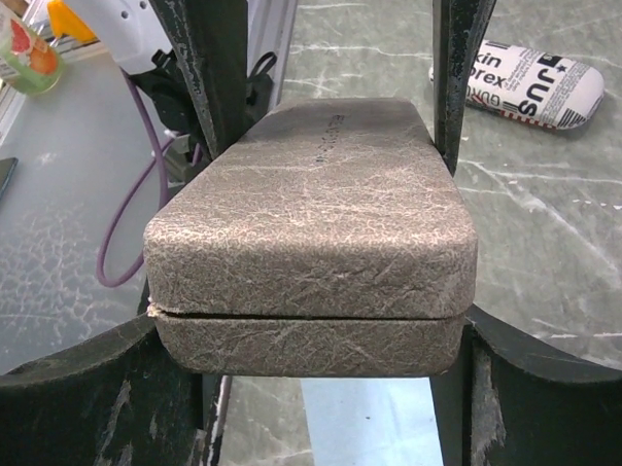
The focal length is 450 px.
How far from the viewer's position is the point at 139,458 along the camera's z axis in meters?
0.084

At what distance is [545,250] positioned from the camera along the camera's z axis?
13.35 inches

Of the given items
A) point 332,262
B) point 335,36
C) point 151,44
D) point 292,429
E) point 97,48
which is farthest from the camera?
point 97,48

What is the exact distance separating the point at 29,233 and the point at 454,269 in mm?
663

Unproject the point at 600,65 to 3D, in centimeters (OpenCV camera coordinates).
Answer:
(27.2, -15.7, 39.6)

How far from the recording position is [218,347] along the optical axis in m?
0.090

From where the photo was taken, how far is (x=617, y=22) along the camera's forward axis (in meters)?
0.411

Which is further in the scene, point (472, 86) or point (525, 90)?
point (472, 86)

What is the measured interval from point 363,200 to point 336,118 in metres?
0.078

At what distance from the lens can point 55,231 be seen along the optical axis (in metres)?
0.590

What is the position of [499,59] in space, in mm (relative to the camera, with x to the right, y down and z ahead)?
(174, -160, 396)

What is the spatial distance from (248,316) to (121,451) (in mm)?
30

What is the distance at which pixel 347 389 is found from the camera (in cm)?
35.1

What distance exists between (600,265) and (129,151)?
558 mm

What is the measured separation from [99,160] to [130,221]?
141 millimetres

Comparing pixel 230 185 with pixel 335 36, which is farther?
pixel 335 36

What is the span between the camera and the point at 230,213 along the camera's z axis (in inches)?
3.44

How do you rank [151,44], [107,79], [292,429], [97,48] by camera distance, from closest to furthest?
[292,429] → [151,44] → [107,79] → [97,48]

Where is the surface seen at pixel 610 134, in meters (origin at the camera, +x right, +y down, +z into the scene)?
(0.256, -0.085, 0.362)

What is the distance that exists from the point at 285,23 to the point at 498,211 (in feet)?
1.354

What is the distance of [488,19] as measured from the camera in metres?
0.116

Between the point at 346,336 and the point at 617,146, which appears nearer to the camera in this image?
the point at 346,336

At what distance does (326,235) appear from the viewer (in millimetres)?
81
